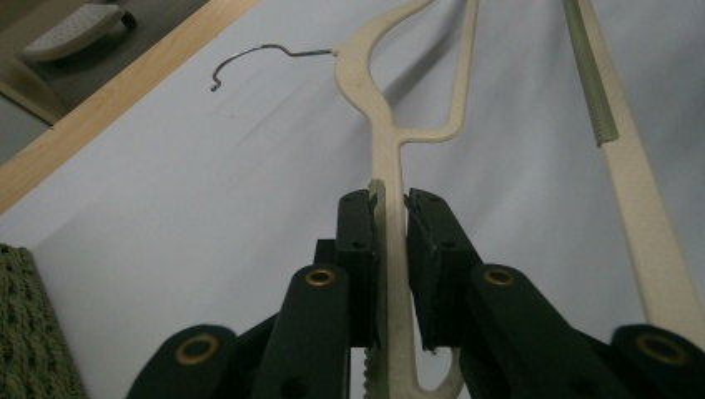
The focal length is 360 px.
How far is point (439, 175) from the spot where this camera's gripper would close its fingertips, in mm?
116

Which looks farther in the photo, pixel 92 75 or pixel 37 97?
pixel 92 75

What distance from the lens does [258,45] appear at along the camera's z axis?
1.037 ft

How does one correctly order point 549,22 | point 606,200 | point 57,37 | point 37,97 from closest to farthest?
point 606,200
point 549,22
point 37,97
point 57,37

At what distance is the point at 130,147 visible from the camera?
0.294 metres

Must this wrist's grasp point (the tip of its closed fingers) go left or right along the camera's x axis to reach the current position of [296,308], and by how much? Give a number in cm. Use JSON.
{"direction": "left", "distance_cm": 2.0}

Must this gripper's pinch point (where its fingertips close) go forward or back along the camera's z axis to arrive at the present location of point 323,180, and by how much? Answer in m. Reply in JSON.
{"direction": "forward", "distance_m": 0.123}

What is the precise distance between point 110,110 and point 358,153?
0.277m

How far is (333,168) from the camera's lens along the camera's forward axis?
0.238 m

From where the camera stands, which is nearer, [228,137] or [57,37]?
[228,137]

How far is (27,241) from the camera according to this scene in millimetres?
273

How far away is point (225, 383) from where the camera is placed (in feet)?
0.174

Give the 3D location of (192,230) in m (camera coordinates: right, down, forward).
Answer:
(-0.108, 0.021, 0.243)

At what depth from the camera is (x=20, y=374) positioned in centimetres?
18.2

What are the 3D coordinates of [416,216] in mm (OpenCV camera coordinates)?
(16, 4, 92)

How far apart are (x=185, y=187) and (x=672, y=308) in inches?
10.50

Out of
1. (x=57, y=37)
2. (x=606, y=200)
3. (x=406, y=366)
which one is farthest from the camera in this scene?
(x=57, y=37)

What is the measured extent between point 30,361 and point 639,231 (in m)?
0.277

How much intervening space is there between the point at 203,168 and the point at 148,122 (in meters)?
0.085

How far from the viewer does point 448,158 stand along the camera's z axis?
22.2 centimetres

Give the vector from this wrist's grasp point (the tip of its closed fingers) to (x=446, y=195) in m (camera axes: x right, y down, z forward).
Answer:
(0.045, -0.010, 0.098)

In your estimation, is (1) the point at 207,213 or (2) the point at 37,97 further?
(2) the point at 37,97

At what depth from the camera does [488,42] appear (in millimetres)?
257

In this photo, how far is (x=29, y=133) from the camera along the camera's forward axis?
112.3 cm

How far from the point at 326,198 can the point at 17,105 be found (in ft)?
4.341

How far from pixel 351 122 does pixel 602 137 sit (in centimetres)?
17.5

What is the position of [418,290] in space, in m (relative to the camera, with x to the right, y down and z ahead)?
(0.016, 0.022, 0.086)
